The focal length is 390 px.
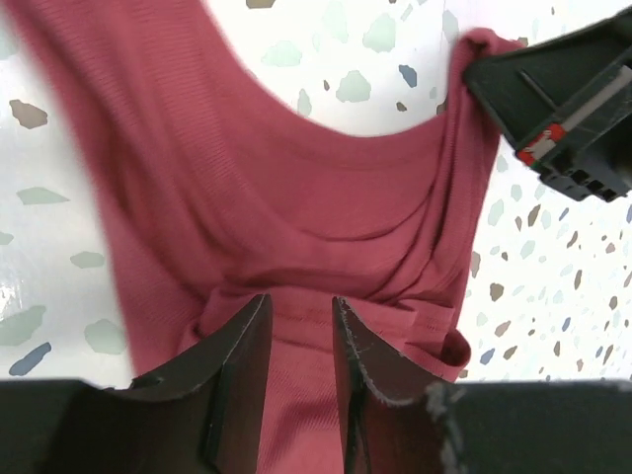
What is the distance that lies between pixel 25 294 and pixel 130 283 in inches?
1.43

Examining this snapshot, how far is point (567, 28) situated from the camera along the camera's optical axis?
11.06 inches

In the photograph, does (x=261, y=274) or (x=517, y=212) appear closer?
(x=261, y=274)

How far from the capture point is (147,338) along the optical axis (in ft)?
0.555

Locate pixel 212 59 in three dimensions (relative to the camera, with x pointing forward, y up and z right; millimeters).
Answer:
(162, 76, -46)

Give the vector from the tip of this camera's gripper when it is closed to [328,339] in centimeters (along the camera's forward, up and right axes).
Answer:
(6.2, -3.0, 1.1)

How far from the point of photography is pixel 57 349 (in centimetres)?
15.4

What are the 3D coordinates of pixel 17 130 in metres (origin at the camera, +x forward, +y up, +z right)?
(0.134, 0.038, -0.107)

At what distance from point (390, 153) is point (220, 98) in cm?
9.9

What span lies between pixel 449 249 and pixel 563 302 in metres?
0.195

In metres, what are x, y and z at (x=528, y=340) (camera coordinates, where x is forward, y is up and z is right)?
(0.344, -0.090, 0.186)

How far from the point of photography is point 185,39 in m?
0.155

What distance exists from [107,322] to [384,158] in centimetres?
16.0

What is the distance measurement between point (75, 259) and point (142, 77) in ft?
0.250

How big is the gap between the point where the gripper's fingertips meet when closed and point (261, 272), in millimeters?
48

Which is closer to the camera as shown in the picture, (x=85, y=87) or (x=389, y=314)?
(x=85, y=87)

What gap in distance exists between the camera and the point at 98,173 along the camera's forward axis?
0.148 m

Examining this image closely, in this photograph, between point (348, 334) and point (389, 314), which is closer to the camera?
point (348, 334)

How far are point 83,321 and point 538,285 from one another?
1.110ft

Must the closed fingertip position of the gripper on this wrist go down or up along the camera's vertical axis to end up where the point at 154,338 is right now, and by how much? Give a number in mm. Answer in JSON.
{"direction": "down", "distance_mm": 19}

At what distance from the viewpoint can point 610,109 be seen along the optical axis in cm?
14.7

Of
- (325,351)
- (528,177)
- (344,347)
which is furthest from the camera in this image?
(528,177)

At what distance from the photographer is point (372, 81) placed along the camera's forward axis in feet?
0.672

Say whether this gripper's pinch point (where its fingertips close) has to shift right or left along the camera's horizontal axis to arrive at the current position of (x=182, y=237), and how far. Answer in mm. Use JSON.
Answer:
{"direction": "left", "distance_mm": 53}

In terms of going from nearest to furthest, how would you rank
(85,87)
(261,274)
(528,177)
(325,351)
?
1. (85,87)
2. (261,274)
3. (325,351)
4. (528,177)

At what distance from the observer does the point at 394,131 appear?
219mm

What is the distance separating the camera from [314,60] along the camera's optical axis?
0.185 metres
